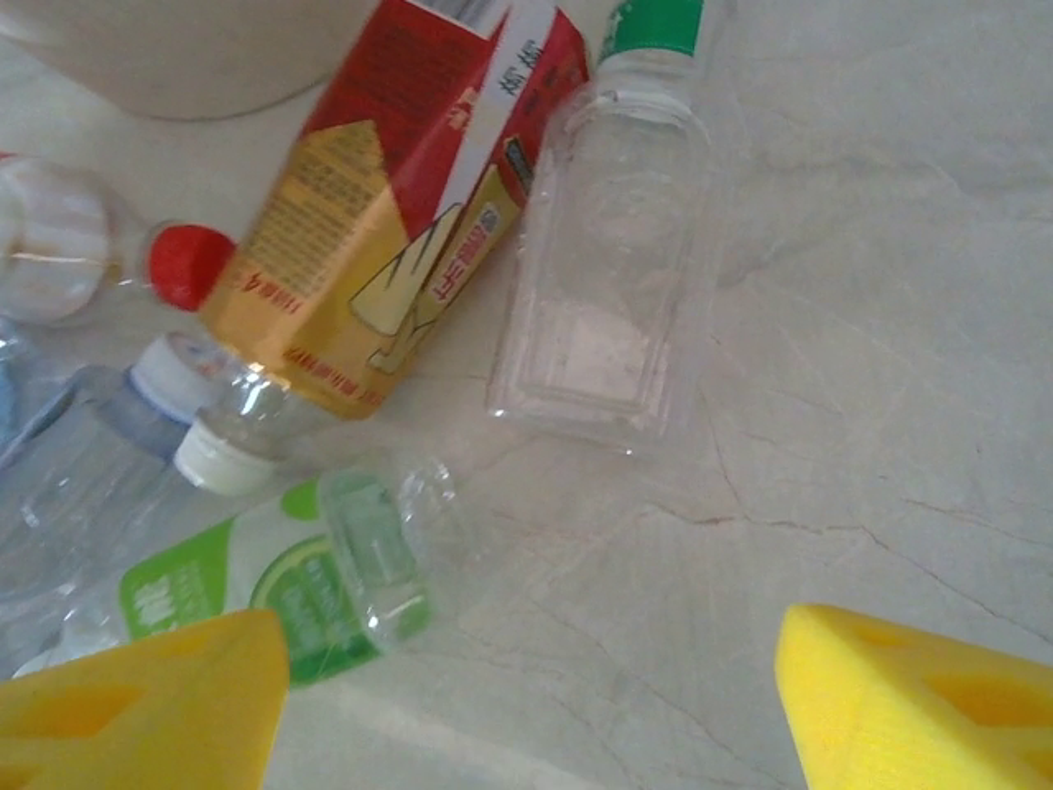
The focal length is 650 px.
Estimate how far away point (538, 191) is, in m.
0.190
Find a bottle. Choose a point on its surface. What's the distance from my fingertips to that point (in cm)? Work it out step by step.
Where the fingertips would meet: pixel (529, 641), depth ≈ 9.3 cm
Bottle: pixel (594, 361), depth ≈ 17.4 cm
Ahead = object depth − fingertip depth = 17.4 − 9.3 = 8.1 cm
Right of the fingertips ≈ 1.9 cm
Down from the fingertips ≈ -4.5 cm
Total distance = √(ahead² + right² + down²) = √(8.1² + 1.9² + (-4.5)²) = 9.5 cm
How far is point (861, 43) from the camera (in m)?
0.222
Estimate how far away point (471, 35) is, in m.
0.178
